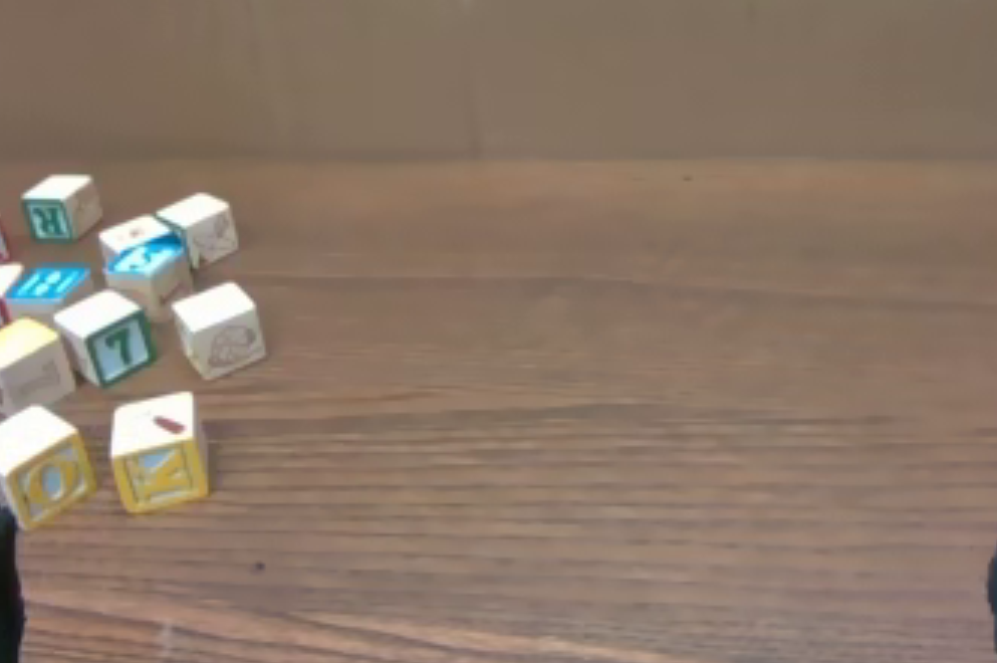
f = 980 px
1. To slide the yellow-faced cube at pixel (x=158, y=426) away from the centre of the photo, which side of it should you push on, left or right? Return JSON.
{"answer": "right"}
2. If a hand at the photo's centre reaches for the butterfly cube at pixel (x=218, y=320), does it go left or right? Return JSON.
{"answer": "left"}
